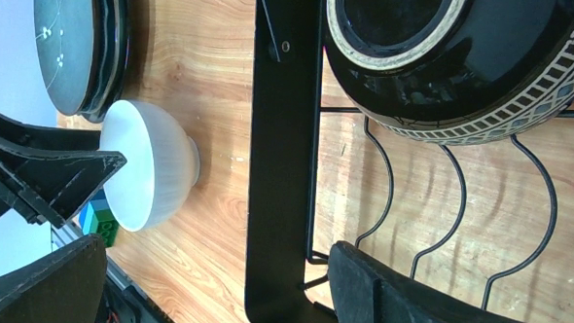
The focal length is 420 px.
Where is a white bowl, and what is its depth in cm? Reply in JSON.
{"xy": [149, 187], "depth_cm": 37.8}
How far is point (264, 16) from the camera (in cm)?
20.7
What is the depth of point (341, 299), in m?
0.127
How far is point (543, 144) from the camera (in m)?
0.181
